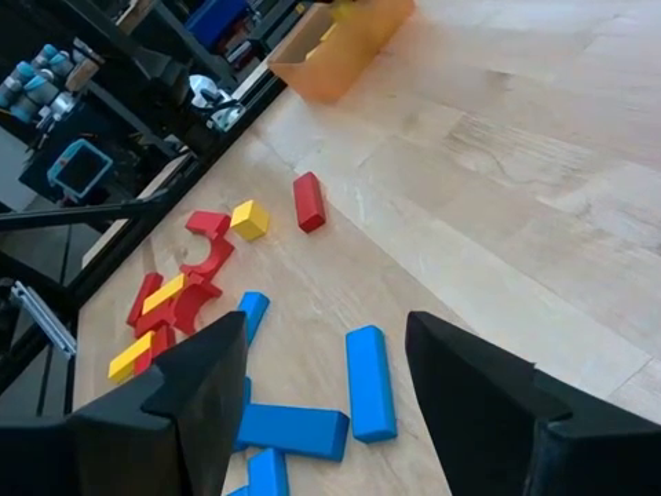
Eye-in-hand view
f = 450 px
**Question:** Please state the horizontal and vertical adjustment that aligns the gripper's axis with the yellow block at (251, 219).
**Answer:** 5.3cm left, 8.7cm down

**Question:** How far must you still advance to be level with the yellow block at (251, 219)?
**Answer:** around 38.1cm

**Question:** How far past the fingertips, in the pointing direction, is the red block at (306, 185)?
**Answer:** around 37.4cm

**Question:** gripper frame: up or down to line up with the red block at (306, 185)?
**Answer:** down

